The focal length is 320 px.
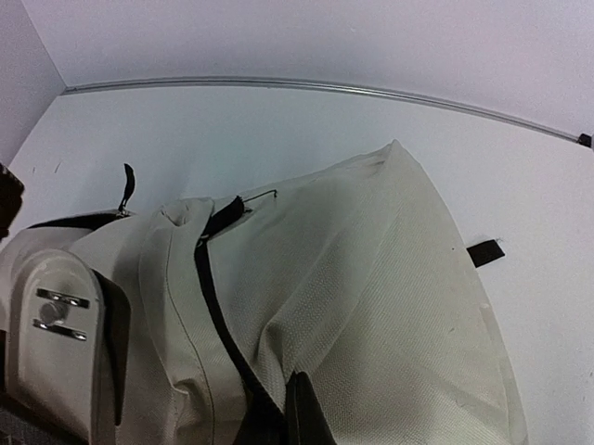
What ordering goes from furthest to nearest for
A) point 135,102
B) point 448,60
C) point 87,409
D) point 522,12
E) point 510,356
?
point 135,102 > point 448,60 > point 522,12 > point 510,356 > point 87,409

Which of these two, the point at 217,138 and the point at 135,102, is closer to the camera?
the point at 217,138

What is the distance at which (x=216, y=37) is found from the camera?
1.489 feet

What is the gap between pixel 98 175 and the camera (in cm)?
40.6

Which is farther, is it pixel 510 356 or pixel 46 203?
pixel 46 203

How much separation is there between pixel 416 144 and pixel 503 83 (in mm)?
224

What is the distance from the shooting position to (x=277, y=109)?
1.478ft

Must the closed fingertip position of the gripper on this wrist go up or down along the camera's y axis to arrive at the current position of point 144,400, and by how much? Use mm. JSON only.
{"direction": "down", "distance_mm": 49}

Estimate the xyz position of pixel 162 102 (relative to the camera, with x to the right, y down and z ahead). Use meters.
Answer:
(-0.211, -0.200, 0.475)

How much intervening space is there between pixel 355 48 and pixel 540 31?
0.304 metres

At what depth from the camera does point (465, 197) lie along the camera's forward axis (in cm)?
36.8

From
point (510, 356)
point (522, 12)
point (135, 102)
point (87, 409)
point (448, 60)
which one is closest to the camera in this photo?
point (87, 409)

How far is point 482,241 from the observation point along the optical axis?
1.108ft

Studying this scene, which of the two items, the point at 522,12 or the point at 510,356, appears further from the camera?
the point at 522,12

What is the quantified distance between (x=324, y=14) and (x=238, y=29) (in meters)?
0.137

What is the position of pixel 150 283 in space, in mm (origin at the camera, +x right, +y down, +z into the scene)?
(-79, 34, 169)

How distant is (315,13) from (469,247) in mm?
382

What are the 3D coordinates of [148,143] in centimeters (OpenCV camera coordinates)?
(-21.0, -11.8, 43.0)

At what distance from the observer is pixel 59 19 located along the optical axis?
0.412m

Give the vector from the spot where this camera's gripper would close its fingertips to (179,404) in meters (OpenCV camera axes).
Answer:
(-0.061, 0.045, 0.050)

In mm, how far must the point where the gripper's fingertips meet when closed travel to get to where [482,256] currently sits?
321

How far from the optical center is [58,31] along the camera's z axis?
43.5 cm

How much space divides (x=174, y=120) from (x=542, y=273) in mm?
559

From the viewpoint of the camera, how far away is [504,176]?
1.261 feet

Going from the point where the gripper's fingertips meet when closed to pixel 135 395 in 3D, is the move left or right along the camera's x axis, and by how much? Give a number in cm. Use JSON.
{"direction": "left", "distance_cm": 9.2}

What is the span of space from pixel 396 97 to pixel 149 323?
1.605 ft

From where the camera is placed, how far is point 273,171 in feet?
1.292
